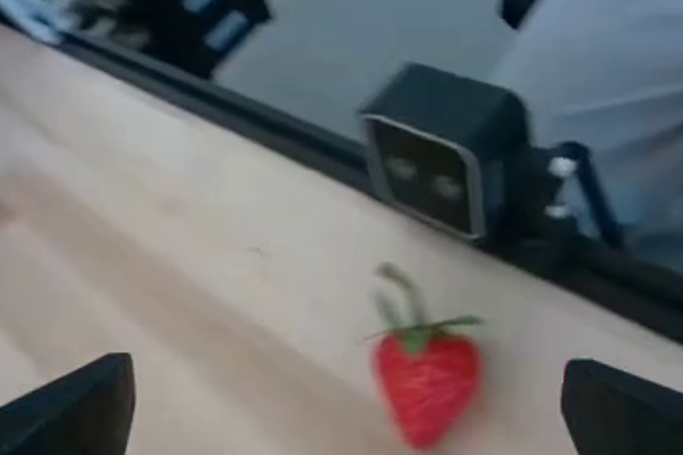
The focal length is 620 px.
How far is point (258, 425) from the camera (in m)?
0.210
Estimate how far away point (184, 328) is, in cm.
24.3
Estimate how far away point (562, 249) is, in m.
0.199
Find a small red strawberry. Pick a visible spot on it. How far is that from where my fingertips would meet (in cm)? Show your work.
Where the fingertips would meet: at (352, 381), depth ~ 11.0 cm
Small red strawberry: at (427, 361), depth ~ 17.2 cm
Ahead = object depth - fingertip depth = 17.2 - 11.0 = 6.2 cm
Right of the fingertips ~ 2.7 cm
Down from the fingertips ~ 0.5 cm
Total distance = sqrt(ahead**2 + right**2 + down**2) = sqrt(6.2**2 + 2.7**2 + 0.5**2) = 6.8 cm
